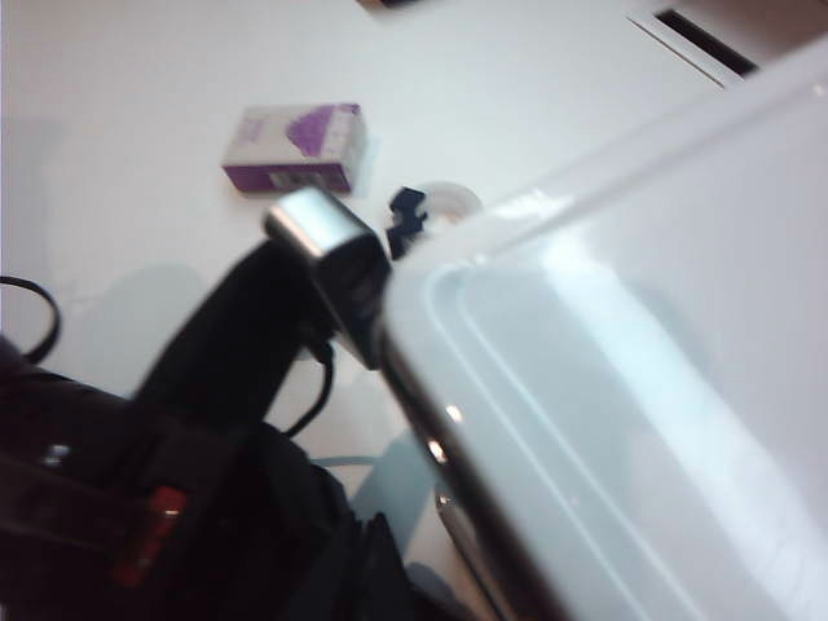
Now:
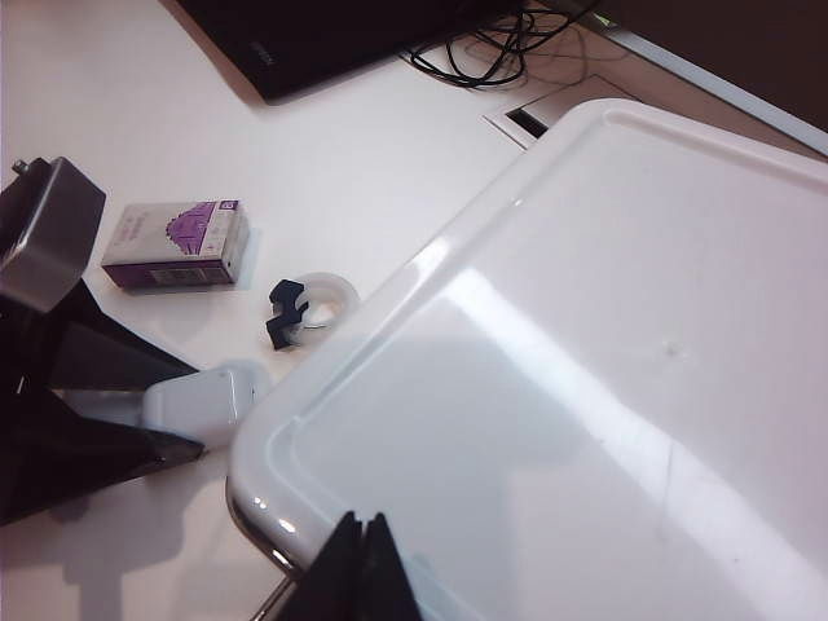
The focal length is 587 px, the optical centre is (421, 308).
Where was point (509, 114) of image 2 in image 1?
[658, 15]
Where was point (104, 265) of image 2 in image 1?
[224, 166]
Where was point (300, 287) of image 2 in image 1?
[421, 196]
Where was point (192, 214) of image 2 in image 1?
[312, 116]
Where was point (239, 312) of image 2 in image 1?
hidden
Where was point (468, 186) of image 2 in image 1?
[609, 95]
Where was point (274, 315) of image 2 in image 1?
[393, 223]
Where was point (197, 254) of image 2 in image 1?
[316, 157]
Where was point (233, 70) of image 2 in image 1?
out of view
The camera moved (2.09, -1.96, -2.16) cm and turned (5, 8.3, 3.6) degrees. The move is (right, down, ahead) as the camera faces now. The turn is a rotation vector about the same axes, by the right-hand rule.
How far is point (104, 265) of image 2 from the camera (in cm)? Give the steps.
Match in image 1: (224, 166)
Lens distortion: small
Corrected for the turn = (224, 166) rotated by (-5, -8.3, -3.6) degrees = (121, 228)
Parallax in y = 228 - 265 = -37 px
Pixels from centre = 228 - 308 = -80 px
Depth = (focal length * move down - pixels from centre * move ahead) / parallax = (587 * (-1.96) - (-80) * (-2.16)) / (-37) = (-1150.52 - 172.8) / (-37) = -1323.32 / (-37) = 35.8 cm
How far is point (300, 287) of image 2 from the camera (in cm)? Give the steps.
Match in image 1: (421, 196)
Lens distortion: small
Corrected for the turn = (421, 196) rotated by (-5, -8.3, -3.6) degrees = (330, 250)
Parallax in y = 250 - 287 = -37 px
Pixels from centre = 250 - 308 = -58 px
Depth = (focal length * move down - pixels from centre * move ahead) / parallax = (587 * (-1.96) - (-58) * (-2.16)) / (-37) = (-1150.52 - 125.28) / (-37) = -1275.8 / (-37) = 34.5 cm
